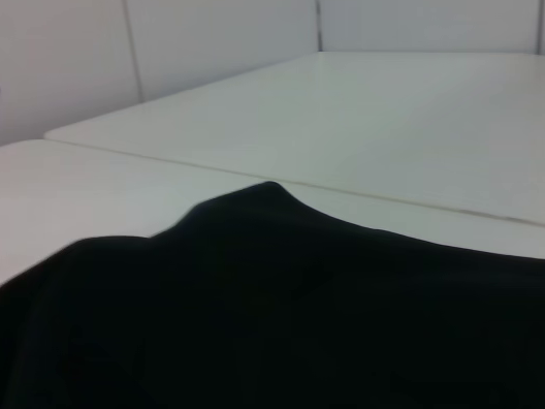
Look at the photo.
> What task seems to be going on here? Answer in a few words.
Possibly handling dark fabric
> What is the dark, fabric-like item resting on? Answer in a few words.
A white flat surface
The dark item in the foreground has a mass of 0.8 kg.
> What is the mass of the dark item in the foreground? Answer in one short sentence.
Its mass is 0.8 kg.
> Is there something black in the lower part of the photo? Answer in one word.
Yes
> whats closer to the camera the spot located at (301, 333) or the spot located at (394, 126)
the spot located at (301, 333)
